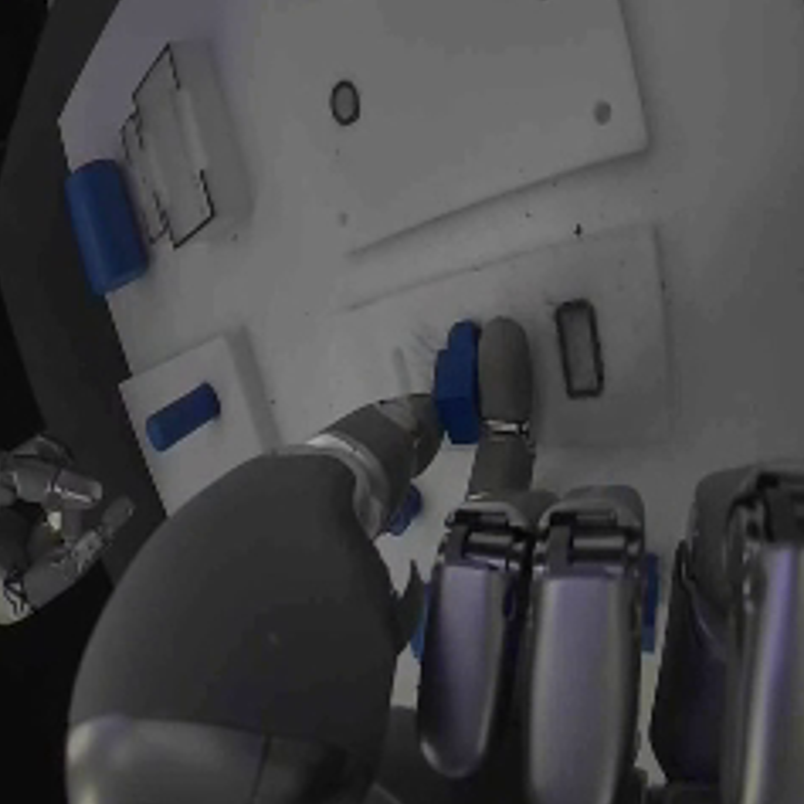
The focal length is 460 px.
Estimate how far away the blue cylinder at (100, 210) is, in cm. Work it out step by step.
Actual span ≈ 6.3 cm
Edges: (86, 163), (122, 283)
Apparent span = √((122 − 86)² + (283 − 163)²) = 125 px
Depth = focal length × actual span / apparent span = 460 × 6.3 / 125 = 23.2 cm
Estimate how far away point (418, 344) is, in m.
0.161
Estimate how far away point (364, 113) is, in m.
0.139
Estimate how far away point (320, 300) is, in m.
0.189
